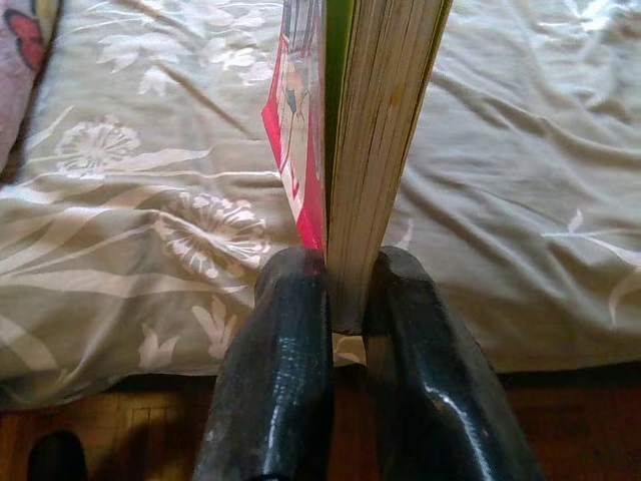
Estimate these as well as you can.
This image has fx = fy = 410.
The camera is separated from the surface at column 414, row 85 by 2.6 in.
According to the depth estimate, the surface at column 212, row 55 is 13.5 in from the camera.
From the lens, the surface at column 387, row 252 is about 3.4 in away.
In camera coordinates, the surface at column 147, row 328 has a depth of 11.2 in.
